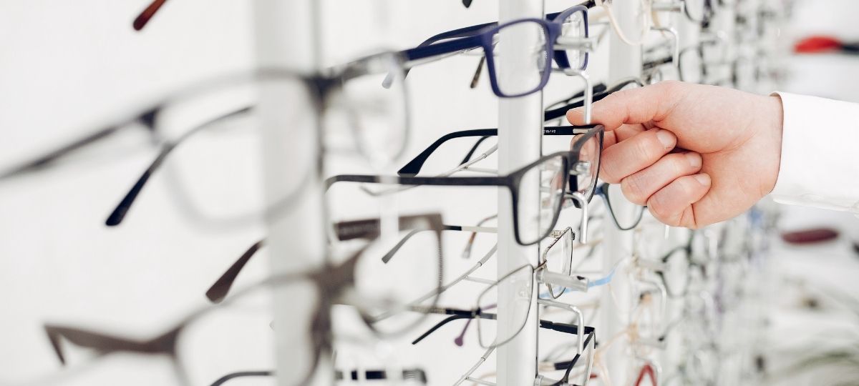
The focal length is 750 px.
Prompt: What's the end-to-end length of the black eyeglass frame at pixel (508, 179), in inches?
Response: About 5.1 in.

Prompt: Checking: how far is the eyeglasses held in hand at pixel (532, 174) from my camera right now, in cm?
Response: The eyeglasses held in hand at pixel (532, 174) sits about 37.0 cm away.

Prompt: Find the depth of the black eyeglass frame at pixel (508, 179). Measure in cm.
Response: 35.5 cm or so.

